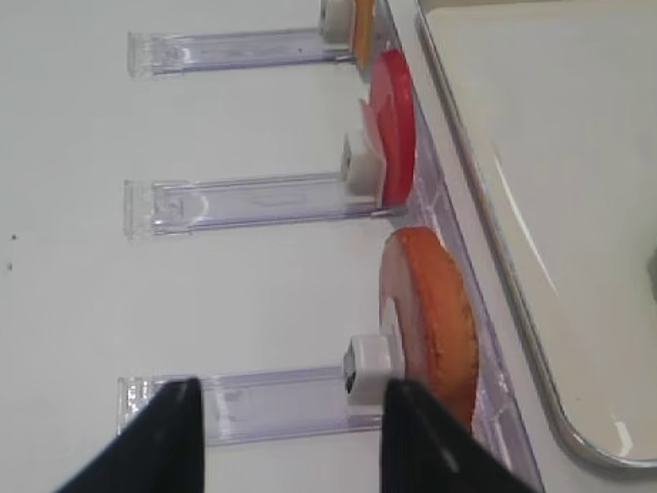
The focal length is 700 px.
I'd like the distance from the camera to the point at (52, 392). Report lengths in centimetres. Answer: ~32.9 centimetres.
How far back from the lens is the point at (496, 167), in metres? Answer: ~0.432 metres.
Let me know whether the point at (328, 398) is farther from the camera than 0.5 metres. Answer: No.
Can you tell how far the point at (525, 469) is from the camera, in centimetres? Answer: ~31.9 centimetres.
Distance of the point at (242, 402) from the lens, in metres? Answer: ~0.332 metres.
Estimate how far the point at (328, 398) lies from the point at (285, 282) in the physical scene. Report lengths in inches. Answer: ~2.7 inches.
